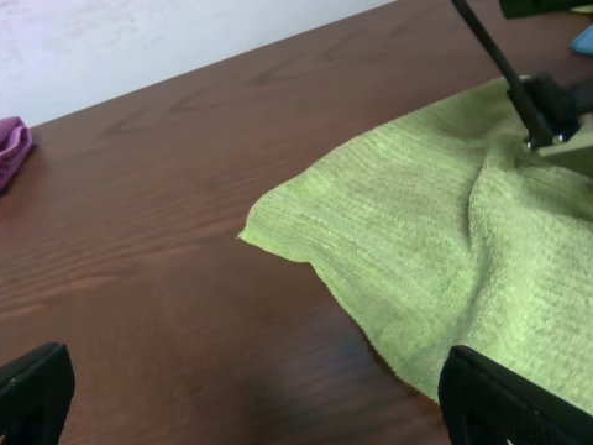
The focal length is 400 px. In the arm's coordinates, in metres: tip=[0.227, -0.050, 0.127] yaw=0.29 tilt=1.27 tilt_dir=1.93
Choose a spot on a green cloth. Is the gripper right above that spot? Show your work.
Green cloth: at (470, 246)
Going straight down, the gripper lands: below the image
Gap right in the image ≈ 0.121 m
Gap up in the image ≈ 0.137 m
Image right, in the arm's axes = (cos(yaw), sin(yaw)) = (cos(0.29), sin(0.29)) = (0.958, 0.286)
Image up, in the arm's axes = (-sin(yaw), cos(yaw)) = (-0.286, 0.958)
Move = gap right × image right + gap up × image up = 0.121 × (0.958, 0.286) + 0.137 × (-0.286, 0.958) = (0.077, 0.166) m
Goal = tip + move = (0.227, -0.050) + (0.077, 0.166) = (0.304, 0.116) m
Length of the move = √(0.077² + 0.166²) = 0.183 m
Lined up (within 0.02 m)? 0.183 ≥ 0.02, so no
